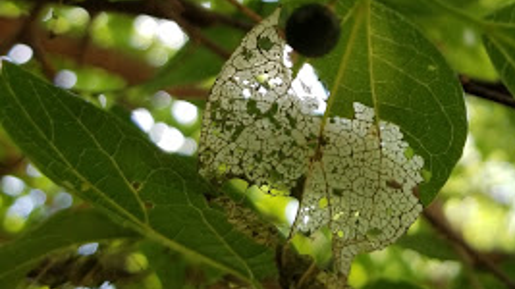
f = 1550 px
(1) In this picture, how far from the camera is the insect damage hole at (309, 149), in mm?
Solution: Around 237 millimetres.
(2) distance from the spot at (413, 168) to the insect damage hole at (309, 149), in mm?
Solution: Estimated: 16 millimetres.
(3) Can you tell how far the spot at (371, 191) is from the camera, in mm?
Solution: About 237 millimetres from the camera.
